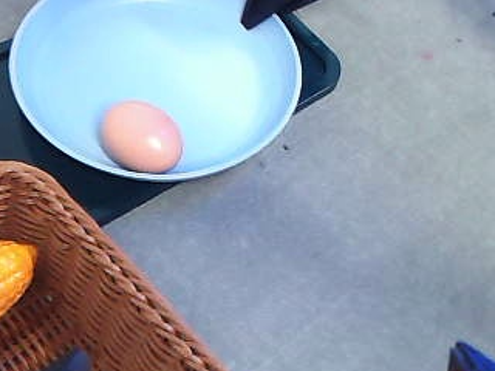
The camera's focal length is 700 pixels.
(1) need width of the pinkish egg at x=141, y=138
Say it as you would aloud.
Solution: Five centimetres
